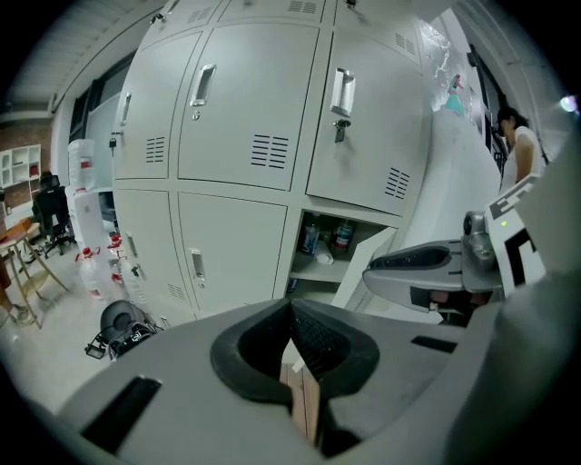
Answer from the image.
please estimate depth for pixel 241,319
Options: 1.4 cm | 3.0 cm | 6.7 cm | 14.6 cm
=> 6.7 cm
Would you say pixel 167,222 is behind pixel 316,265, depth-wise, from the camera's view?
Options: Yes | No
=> No
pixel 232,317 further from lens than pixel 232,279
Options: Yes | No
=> No
